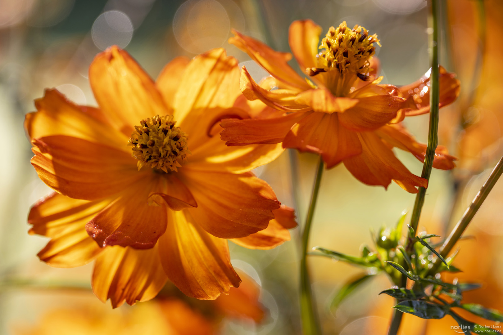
Could you tell me how far apart the orange petal near x=82, y=167 and the green leaf near x=348, y=257 really are in cm? Number only.
5.9
need distance the flower disc floret near x=346, y=51 to the point at x=79, y=211
[cm] Number only.
6.7
Compute the depth of the flower disc floret near x=346, y=51 in camera coordinates. [cm] Number only.
12.9
What is the true 3D distance from the point at x=209, y=258 to the point at x=177, y=152 in cm? Number only.
2.6
Say the depth of the orange petal near x=82, y=167. [cm] Number only.
12.8
